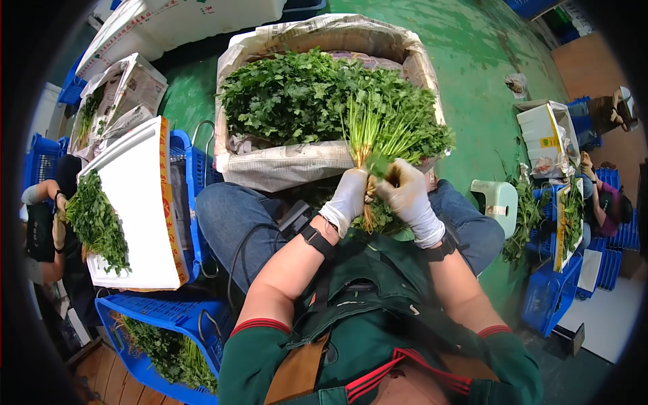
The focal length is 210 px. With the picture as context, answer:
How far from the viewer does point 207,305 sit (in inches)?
20.87

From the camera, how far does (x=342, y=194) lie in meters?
0.35

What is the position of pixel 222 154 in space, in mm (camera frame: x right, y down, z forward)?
(-268, -128, 421)

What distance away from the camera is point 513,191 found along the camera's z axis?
2.194 feet

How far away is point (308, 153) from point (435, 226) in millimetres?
299

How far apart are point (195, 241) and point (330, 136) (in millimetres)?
427

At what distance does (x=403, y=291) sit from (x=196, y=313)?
0.57 m

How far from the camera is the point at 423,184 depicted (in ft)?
0.94

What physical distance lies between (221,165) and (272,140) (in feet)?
0.46

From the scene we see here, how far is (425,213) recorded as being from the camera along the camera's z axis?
11.30 inches

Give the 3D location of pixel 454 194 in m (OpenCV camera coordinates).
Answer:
(0.384, -0.050, 0.603)

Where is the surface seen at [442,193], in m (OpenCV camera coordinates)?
(0.336, -0.051, 0.607)

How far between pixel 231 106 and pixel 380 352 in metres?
0.48

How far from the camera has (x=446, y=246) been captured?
11.62 inches

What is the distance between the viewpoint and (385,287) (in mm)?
367

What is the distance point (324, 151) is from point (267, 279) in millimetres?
286

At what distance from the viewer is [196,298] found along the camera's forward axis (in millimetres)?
628

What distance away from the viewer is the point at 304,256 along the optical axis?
0.33 m
